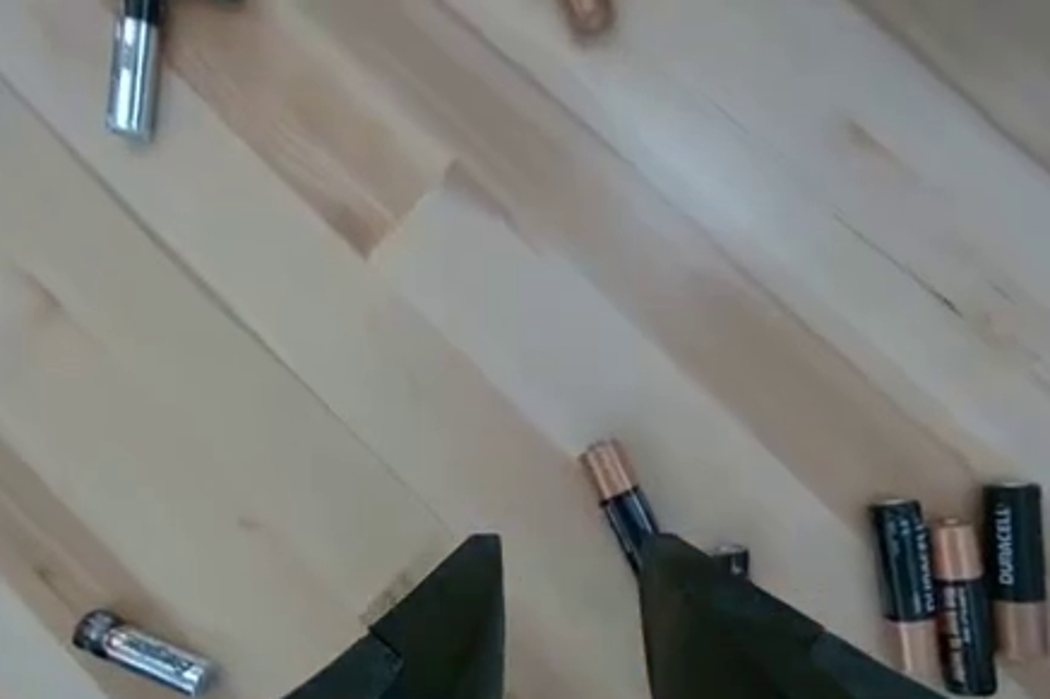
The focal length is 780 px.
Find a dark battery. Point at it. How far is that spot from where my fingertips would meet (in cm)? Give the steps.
Where the fingertips would meet: at (569, 574), depth ≈ 10.9 cm
Dark battery: at (955, 541), depth ≈ 21.7 cm
Forward = object depth - fingertip depth = 21.7 - 10.9 = 10.8 cm
Right of the fingertips ≈ 11.9 cm
Down from the fingertips ≈ 1.0 cm
Distance = sqrt(forward^2 + right^2 + down^2) = sqrt(10.8^2 + 11.9^2 + 1.0^2) = 16.1 cm
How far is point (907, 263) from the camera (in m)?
0.227
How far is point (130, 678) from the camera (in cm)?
27.3
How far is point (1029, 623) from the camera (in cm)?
21.4
